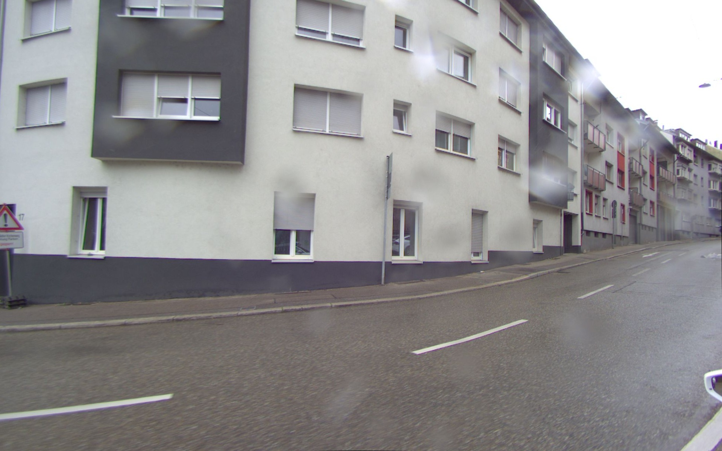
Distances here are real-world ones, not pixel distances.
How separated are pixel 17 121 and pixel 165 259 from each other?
7030mm

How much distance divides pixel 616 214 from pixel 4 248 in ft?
123

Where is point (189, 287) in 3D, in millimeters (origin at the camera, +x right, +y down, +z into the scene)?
(-5039, 1640, 10719)

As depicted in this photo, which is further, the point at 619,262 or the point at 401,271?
the point at 619,262

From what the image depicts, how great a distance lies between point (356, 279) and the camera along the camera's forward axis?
11.7 m

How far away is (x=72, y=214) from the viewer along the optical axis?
36.6 feet

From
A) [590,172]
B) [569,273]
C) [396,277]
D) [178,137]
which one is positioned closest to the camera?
[178,137]

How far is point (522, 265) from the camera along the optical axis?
633 inches

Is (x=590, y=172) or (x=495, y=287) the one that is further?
(x=590, y=172)

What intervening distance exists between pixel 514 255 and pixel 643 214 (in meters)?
30.6

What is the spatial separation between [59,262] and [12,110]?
207 inches

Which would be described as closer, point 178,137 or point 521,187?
point 178,137

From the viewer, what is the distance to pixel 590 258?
19.7m

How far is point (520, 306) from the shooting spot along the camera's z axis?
8.04m

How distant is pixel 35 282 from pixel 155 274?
4034mm

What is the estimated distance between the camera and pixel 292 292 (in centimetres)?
1087

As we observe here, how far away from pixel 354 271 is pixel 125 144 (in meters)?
7.54

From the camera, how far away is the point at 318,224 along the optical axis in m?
11.4

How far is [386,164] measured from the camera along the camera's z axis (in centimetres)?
1208

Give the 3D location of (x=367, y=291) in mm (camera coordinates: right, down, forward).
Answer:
(130, 1882, 11563)

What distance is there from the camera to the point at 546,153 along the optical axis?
19.1m

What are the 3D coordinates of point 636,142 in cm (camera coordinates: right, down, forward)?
(2500, -756, 3392)

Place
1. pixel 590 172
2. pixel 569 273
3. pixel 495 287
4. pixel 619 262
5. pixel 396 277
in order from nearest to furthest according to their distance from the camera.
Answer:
pixel 495 287
pixel 396 277
pixel 569 273
pixel 619 262
pixel 590 172
